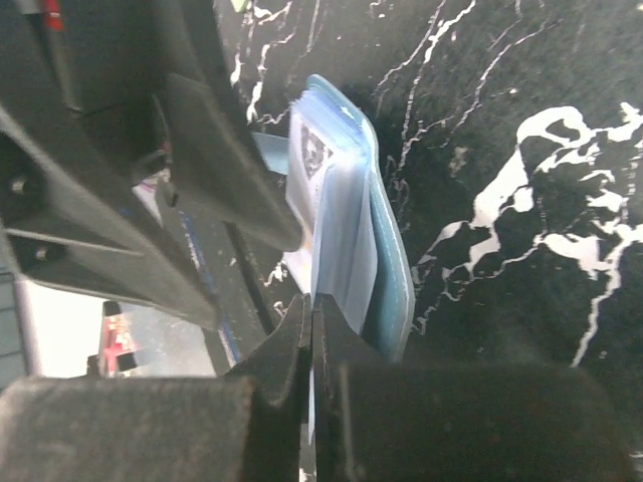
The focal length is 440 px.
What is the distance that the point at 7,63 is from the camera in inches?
4.70

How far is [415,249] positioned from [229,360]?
25.0 cm

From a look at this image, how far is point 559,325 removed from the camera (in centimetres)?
14.1

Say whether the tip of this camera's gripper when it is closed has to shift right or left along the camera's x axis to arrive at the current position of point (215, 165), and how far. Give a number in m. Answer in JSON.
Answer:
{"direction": "left", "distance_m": 0.044}

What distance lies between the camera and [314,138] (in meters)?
0.198

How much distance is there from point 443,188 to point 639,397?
93 mm

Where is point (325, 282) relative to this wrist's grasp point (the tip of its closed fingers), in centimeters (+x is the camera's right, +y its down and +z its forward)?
(0.3, -0.7, -0.8)

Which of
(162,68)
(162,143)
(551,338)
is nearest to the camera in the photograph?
(551,338)

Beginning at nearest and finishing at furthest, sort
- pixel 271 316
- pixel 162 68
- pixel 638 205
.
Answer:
1. pixel 638 205
2. pixel 162 68
3. pixel 271 316

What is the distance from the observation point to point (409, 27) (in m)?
0.175

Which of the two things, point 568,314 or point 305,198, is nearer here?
point 568,314

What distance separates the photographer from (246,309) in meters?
0.349

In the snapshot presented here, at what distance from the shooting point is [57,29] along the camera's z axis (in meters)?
0.143

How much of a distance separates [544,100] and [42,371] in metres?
2.308

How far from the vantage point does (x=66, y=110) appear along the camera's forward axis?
0.434 feet

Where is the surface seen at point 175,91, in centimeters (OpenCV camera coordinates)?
(-6.2, -6.3, 18.4)

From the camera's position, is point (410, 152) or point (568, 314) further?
point (410, 152)

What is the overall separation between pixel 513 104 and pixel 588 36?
0.027 meters

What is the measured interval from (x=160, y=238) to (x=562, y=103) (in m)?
0.134

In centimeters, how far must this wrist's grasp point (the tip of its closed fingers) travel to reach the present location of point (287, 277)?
13.4

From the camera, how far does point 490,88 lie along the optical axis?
5.92 inches

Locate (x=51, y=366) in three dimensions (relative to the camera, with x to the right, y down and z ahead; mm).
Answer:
(-1203, 558, 1916)

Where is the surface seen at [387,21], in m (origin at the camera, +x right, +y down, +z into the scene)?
(0.028, -0.093, 0.185)

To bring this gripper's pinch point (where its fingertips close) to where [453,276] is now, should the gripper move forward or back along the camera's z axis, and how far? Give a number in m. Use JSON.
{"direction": "forward", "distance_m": 0.025}

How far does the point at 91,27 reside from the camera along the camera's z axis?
6.00 inches

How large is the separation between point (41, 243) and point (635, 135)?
0.645ft

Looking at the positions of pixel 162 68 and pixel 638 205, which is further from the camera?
pixel 162 68
